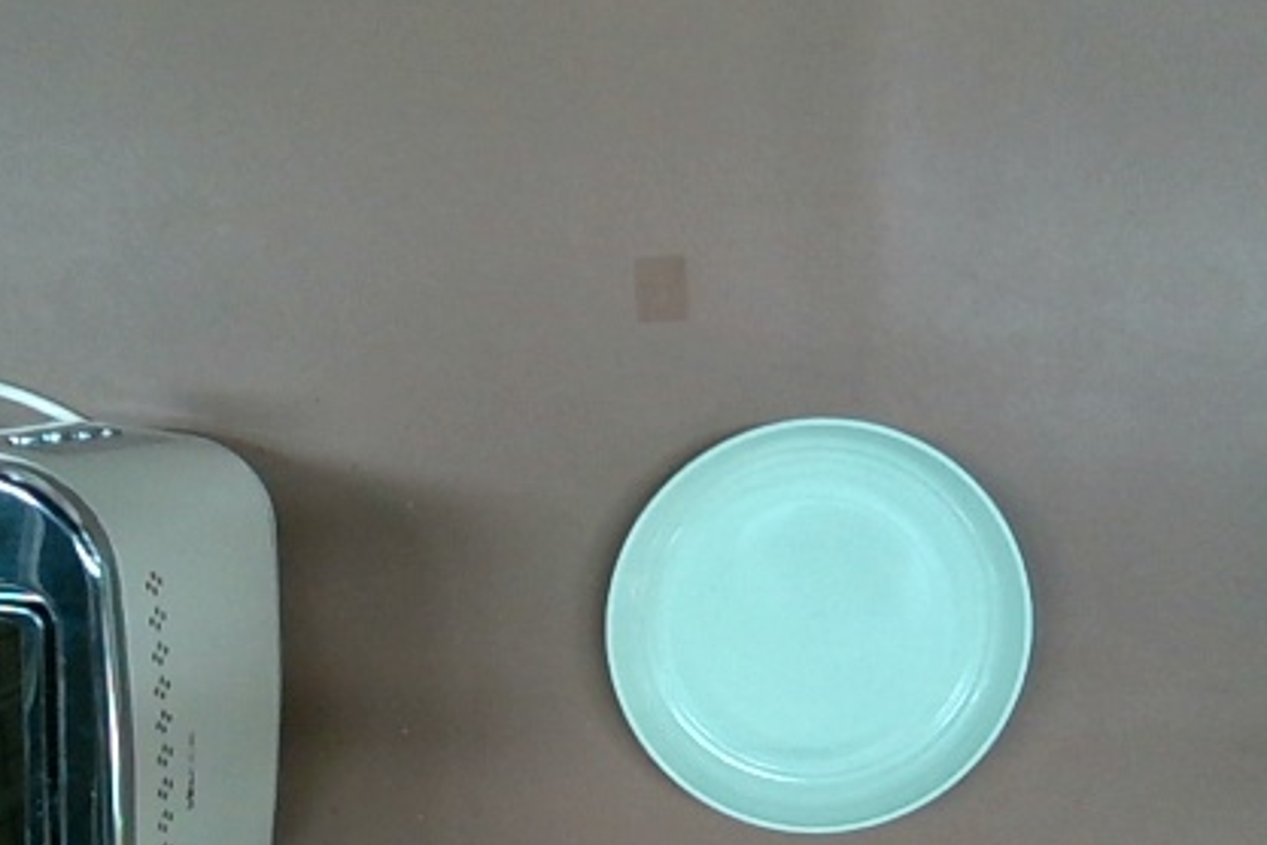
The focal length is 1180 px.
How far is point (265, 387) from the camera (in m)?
0.564
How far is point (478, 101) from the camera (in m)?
0.538
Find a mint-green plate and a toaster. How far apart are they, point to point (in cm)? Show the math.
Mint-green plate: at (818, 621), depth: about 56.9 cm
Toaster: at (183, 724), depth: about 45.6 cm
Offset across the image: about 26.6 cm
Depth offset = 56.9 - 45.6 = 11.3 cm
Straight-line distance = sqrt(offset across the image^2 + depth offset^2) = sqrt(26.6^2 + 11.3^2) = 28.9 cm
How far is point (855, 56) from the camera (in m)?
0.531
